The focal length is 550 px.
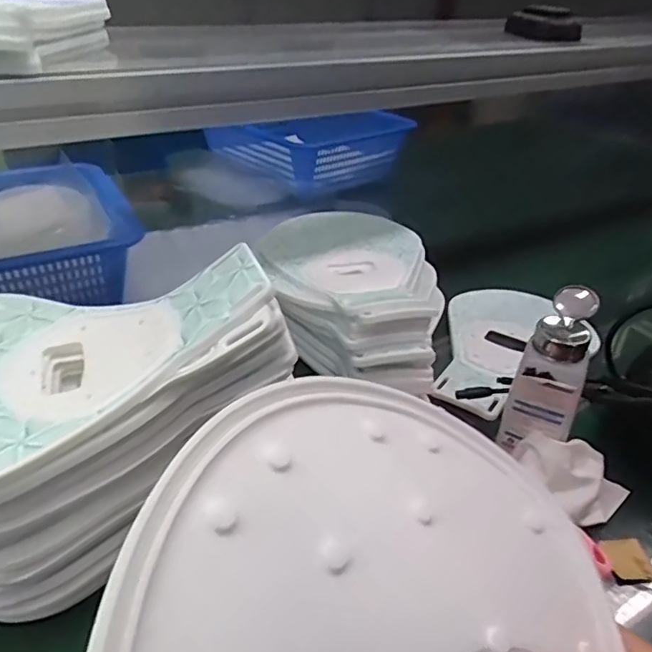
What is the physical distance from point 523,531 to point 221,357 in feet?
0.64

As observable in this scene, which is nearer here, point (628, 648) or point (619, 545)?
point (628, 648)

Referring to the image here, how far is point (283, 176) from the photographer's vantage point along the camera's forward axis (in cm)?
94.1

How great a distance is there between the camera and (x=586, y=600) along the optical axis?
7.47 inches

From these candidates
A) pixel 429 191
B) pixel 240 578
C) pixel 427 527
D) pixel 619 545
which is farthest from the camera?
pixel 429 191

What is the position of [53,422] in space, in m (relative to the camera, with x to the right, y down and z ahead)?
(-0.148, 0.052, 0.298)

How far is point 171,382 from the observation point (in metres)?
0.32

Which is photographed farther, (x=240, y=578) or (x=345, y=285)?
(x=345, y=285)

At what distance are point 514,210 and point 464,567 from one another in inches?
51.40

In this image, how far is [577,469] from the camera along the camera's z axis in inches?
17.20

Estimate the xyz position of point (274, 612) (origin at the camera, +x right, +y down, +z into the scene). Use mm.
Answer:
(-12, 67, 128)

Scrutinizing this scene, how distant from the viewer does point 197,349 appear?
1.073 ft

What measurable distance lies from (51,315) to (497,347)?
457 mm

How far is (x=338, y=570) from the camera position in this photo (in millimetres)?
143

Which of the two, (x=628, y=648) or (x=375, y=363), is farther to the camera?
(x=375, y=363)

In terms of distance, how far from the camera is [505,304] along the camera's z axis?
701 mm

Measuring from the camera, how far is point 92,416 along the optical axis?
30.2 cm

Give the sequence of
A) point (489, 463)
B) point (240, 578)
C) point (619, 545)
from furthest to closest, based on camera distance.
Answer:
point (619, 545), point (489, 463), point (240, 578)

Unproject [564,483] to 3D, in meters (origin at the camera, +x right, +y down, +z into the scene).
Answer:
(0.187, 0.124, 0.433)

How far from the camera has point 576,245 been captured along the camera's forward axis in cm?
133.6

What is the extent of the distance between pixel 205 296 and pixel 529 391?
10.63 inches

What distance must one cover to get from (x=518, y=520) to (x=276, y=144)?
2.641ft

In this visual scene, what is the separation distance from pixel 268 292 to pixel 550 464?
270 mm
